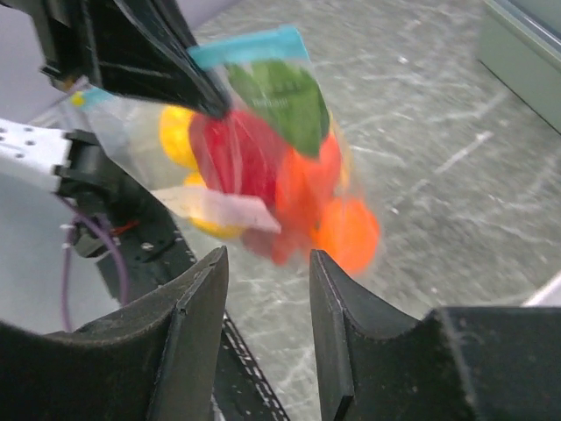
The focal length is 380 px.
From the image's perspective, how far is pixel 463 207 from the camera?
1.584 ft

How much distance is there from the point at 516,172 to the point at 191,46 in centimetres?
44.6

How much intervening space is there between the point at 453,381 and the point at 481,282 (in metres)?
0.47

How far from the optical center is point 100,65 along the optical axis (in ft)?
0.74

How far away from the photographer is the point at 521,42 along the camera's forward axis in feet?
1.52

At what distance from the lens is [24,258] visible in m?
0.58

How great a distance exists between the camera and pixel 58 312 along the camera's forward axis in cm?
53.3

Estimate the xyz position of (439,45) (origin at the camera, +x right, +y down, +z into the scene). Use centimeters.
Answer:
(25.0, -26.0, 59.2)

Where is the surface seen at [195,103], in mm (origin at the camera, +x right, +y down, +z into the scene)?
(-55, -69, 248)

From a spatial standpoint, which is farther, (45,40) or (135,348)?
(45,40)

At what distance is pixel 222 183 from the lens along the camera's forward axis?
28.1 centimetres

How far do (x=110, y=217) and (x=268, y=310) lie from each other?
0.848ft

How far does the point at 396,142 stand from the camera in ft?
1.77

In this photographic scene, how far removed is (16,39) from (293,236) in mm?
599

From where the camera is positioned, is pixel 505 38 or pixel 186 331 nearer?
pixel 186 331

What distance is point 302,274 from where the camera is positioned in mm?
489

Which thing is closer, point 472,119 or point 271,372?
point 271,372

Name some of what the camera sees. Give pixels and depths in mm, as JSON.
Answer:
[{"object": "bag", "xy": [265, 167], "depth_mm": 252}]
